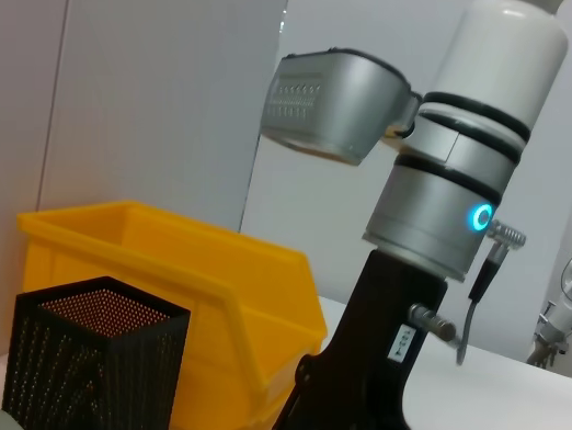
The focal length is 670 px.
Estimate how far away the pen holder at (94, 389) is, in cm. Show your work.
Real size ≈ 9.9 cm
Edge pixels: (8, 366), (176, 389)
Apparent size = √((176 - 8)² + (389 - 366)²) = 170 px
Depth = focal length · real size / apparent size = 670 · 9.9 / 170 = 39.0 cm
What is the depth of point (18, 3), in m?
0.461
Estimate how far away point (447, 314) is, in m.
0.853
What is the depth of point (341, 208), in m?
0.874
